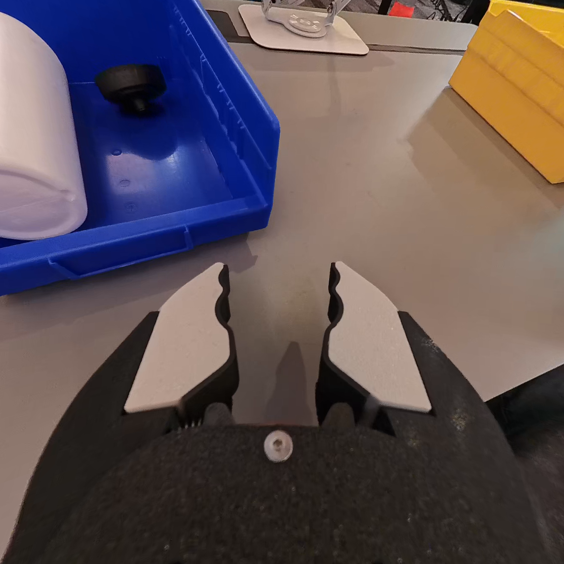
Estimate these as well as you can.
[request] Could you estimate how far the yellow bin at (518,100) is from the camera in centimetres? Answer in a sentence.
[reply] Seen from the camera, the yellow bin at (518,100) lies at a depth of 35.0 cm.
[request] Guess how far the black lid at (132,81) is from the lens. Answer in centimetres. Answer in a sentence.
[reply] The z-distance from the camera to the black lid at (132,81) is 23.3 cm.
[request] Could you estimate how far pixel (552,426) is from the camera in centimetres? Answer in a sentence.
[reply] The estimated depth of pixel (552,426) from the camera is 23.0 cm.
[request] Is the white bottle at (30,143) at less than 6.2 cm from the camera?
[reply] no
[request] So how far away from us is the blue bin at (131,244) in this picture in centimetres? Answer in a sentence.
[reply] The camera is separated from the blue bin at (131,244) by 15.2 cm.
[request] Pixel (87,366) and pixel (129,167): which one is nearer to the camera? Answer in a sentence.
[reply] From the camera's viewpoint, the closer of pixel (87,366) and pixel (129,167) is pixel (87,366).
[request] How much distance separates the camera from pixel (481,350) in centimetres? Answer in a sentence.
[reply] In this image, the depth of pixel (481,350) is roughly 20.7 cm.
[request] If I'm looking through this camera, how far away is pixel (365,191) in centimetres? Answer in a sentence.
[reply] The distance from the camera to pixel (365,191) is 27.7 cm.
